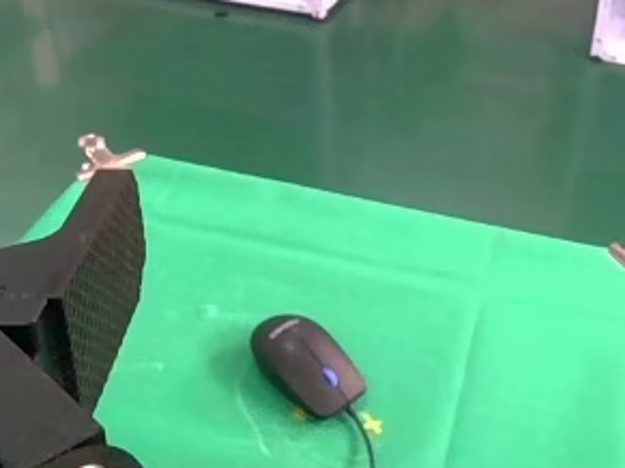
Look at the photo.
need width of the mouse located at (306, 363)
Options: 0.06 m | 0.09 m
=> 0.06 m
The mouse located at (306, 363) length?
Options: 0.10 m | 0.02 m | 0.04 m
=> 0.10 m
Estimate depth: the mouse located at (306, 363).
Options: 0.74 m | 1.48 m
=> 0.74 m
